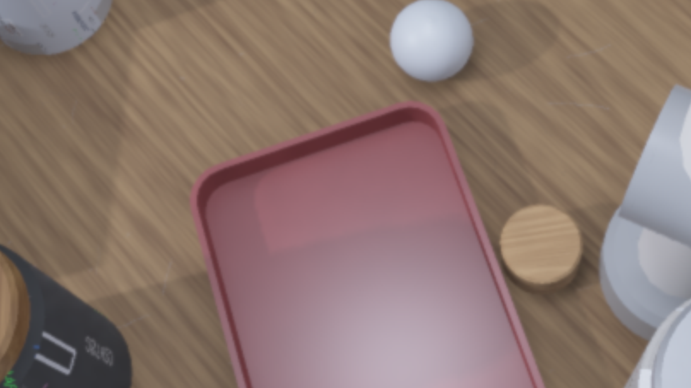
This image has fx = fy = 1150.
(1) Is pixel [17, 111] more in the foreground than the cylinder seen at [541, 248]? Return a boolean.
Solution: false
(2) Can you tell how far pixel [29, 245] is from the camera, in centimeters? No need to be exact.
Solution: 57 cm
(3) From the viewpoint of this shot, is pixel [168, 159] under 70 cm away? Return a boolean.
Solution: true
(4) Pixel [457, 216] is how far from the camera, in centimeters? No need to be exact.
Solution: 54 cm
